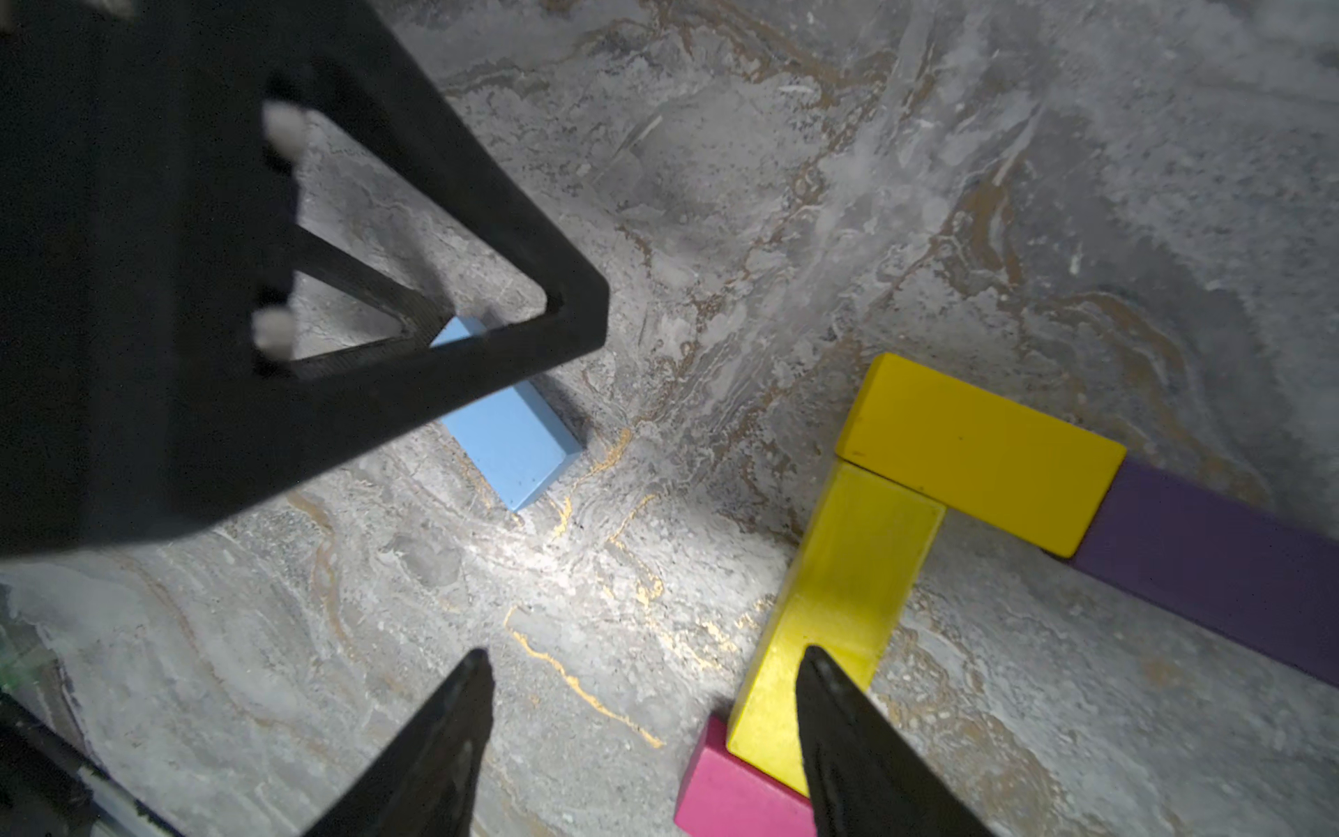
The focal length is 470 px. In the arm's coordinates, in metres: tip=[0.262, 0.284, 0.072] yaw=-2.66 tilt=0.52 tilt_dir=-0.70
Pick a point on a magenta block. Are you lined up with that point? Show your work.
Magenta block: at (732, 800)
Going straight down, the gripper lands at: (692, 572)
Offset right in the image ≈ 0.015 m
Offset up in the image ≈ -0.060 m
Image right, in the arm's axes = (cos(yaw), sin(yaw)) = (cos(-2.66), sin(-2.66)) = (-0.886, -0.463)
Image up, in the arm's axes = (-sin(yaw), cos(yaw)) = (0.463, -0.886)
Move = offset right × image right + offset up × image up = 0.015 × (-0.886, -0.463) + (-0.060) × (0.463, -0.886) = (-0.041, 0.046) m
Target = tip + move = (0.262, 0.284) + (-0.041, 0.046) = (0.221, 0.330) m
Distance to move = √((-0.041)² + 0.046²) = 0.062 m
Lined up (within 0.02 m)? 0.062 ≥ 0.02, so no
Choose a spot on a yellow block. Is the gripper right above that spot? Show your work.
Yellow block: at (876, 524)
Going straight down, the gripper lands at: (692, 572)
Offset right in the image ≈ 0.055 m
Offset up in the image ≈ 0.021 m
Image right, in the arm's axes = (cos(yaw), sin(yaw)) = (cos(-2.66), sin(-2.66)) = (-0.886, -0.463)
Image up, in the arm's axes = (-sin(yaw), cos(yaw)) = (0.463, -0.886)
Move = offset right × image right + offset up × image up = 0.055 × (-0.886, -0.463) + 0.021 × (0.463, -0.886) = (-0.039, -0.044) m
Target = tip + move = (0.262, 0.284) + (-0.039, -0.044) = (0.223, 0.240) m
Distance to move = √((-0.039)² + (-0.044)²) = 0.059 m
Lined up (within 0.02 m)? 0.059 ≥ 0.02, so no
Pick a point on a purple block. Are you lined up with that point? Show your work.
Purple block: at (1178, 545)
Going straight down, the gripper lands at: (692, 572)
Offset right in the image ≈ 0.123 m
Offset up in the image ≈ 0.020 m
Image right, in the arm's axes = (cos(yaw), sin(yaw)) = (cos(-2.66), sin(-2.66)) = (-0.886, -0.463)
Image up, in the arm's axes = (-sin(yaw), cos(yaw)) = (0.463, -0.886)
Move = offset right × image right + offset up × image up = 0.123 × (-0.886, -0.463) + 0.020 × (0.463, -0.886) = (-0.100, -0.075) m
Target = tip + move = (0.262, 0.284) + (-0.100, -0.075) = (0.162, 0.209) m
Distance to move = √((-0.100)² + (-0.075)²) = 0.125 m
Lined up (within 0.02 m)? 0.125 ≥ 0.02, so no
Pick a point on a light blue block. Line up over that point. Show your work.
Light blue block: at (513, 437)
Going straight down, the gripper lands at: (692, 572)
Offset right in the image ≈ -0.056 m
Offset up in the image ≈ 0.043 m
Image right, in the arm's axes = (cos(yaw), sin(yaw)) = (cos(-2.66), sin(-2.66)) = (-0.886, -0.463)
Image up, in the arm's axes = (-sin(yaw), cos(yaw)) = (0.463, -0.886)
Move = offset right × image right + offset up × image up = -0.056 × (-0.886, -0.463) + 0.043 × (0.463, -0.886) = (0.070, -0.012) m
Target = tip + move = (0.262, 0.284) + (0.070, -0.012) = (0.332, 0.272) m
Distance to move = √(0.070² + (-0.012)²) = 0.071 m
Lined up before the move (within 0.02 m)? 0.071 ≥ 0.02, so no
